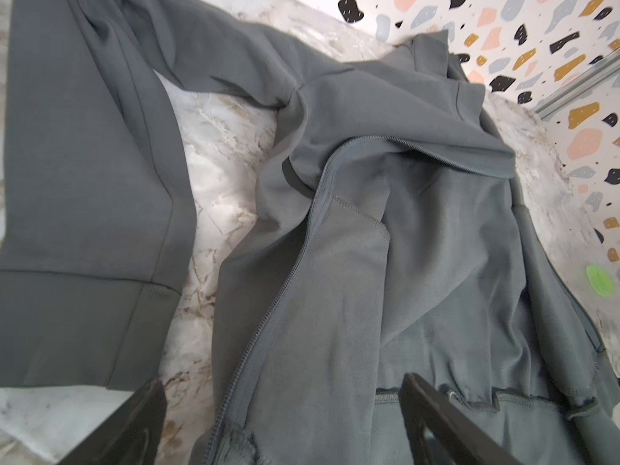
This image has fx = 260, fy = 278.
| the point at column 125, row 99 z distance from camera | 7.2in |
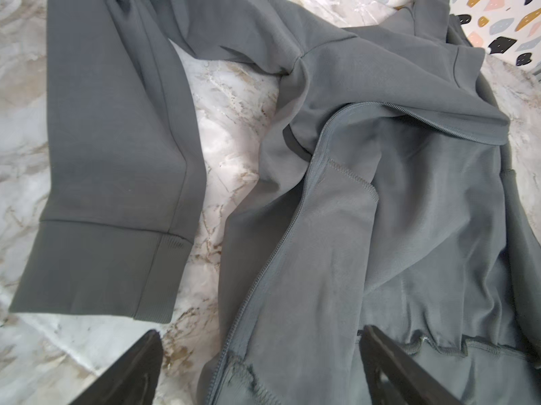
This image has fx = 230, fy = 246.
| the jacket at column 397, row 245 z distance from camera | 8.7in |
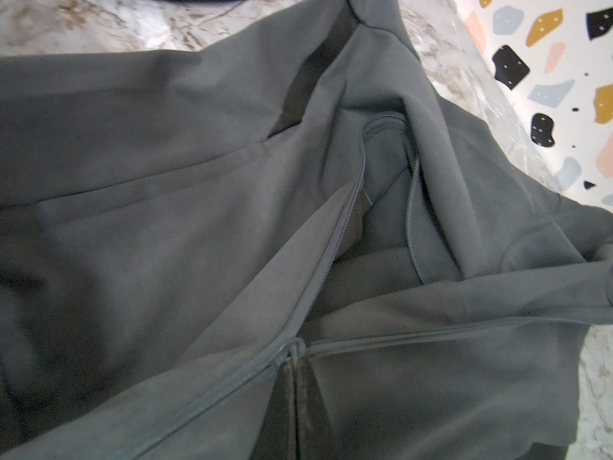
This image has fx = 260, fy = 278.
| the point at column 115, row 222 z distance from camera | 5.8in |
